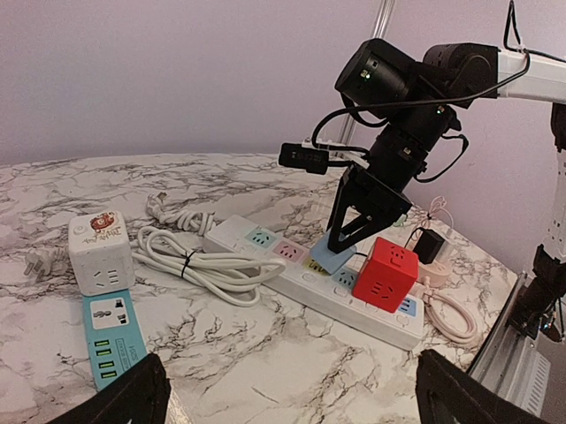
Tell me the sideways offset of the red cube adapter relative to the end effector. I need it in mm. Roughly is fine. Don't use digits.
Right one hundred twelve millimetres

What's the range from the camera to the red cube adapter in mm? Roughly is fine. Don't use digits.
Three hundred seventeen millimetres

How far must I translate sideways so my jaws align with the white power strip in mm? Roughly is fine. Don't use digits.
Right sixteen millimetres

tcp to the white power strip along the approach axis, how far
I need it in mm. Roughly is fine. Don't use digits.
Two hundred twenty millimetres

What is the remaining forward travel for the fingers to reach the light blue plug seen at column 331, row 261 in mm? Roughly is fine. Don't use digits.
Two hundred forty-one millimetres

